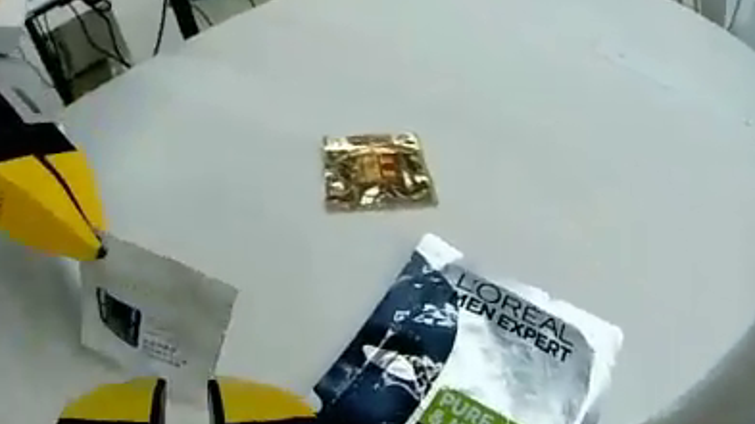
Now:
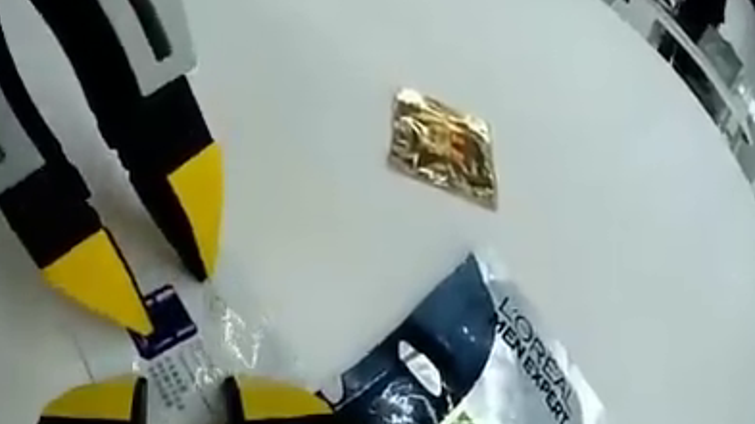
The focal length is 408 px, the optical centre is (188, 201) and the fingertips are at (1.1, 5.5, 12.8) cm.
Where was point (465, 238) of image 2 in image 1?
[410, 241]
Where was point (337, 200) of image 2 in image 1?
[286, 254]
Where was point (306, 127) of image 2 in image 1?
[250, 204]
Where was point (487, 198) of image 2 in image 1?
[424, 198]
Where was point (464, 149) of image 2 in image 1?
[394, 166]
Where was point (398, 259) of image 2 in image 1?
[349, 282]
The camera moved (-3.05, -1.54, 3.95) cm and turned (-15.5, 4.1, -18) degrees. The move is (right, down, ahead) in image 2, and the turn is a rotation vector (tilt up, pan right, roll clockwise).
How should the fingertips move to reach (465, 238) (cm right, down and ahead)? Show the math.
Same point in image 1: (410, 241)
Lens distortion: too large to triangulate
Estimated depth ≈ 15.0 cm
Right of the camera ≈ 12.3 cm
Down from the camera ≈ 1.7 cm
Offset = (right, down, depth) − fingertips = (12.3, 1.7, 15.0) − (1.1, 5.5, 12.8) = (11.2, -3.8, 2.2) cm
Would closing now pinch that exact spot? no
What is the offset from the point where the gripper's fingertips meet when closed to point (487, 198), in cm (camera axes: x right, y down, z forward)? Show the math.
Same point in image 1: (424, 198)
Lens distortion: too large to triangulate
Estimated depth ≈ 16.2 cm
Right of the camera ≈ 14.7 cm
Down from the camera ≈ -0.2 cm
Offset = (right, down, depth) − fingertips = (14.7, -0.2, 16.2) − (1.1, 5.5, 12.8) = (13.6, -5.7, 3.4) cm
Would closing now pinch that exact spot? no
